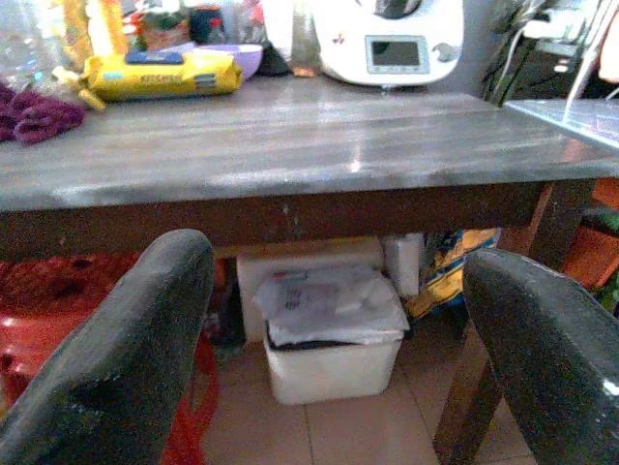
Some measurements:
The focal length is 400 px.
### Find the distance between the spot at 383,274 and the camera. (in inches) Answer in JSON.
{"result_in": 40.1}

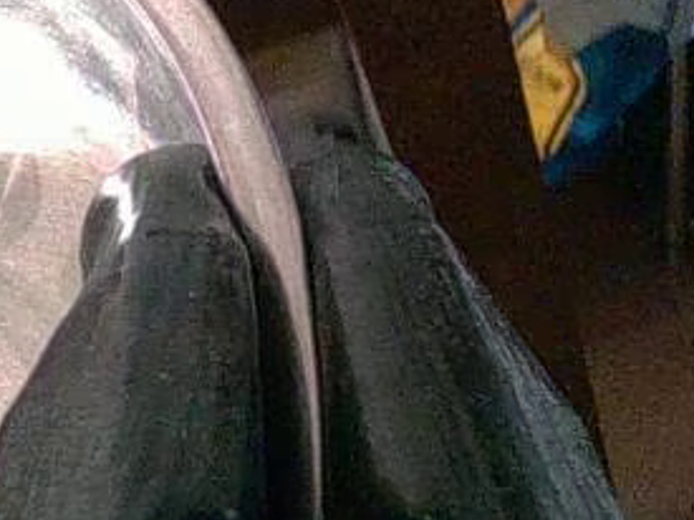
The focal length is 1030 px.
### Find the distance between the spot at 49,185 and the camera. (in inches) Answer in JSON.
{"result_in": 5.8}

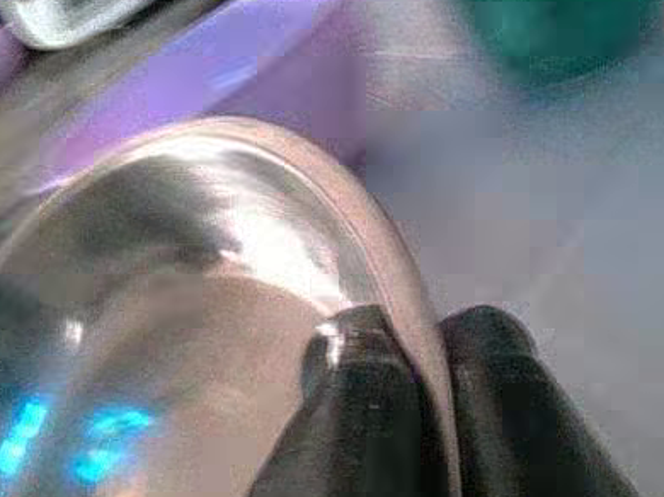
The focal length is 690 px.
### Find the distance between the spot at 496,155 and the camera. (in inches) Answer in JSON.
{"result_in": 9.3}

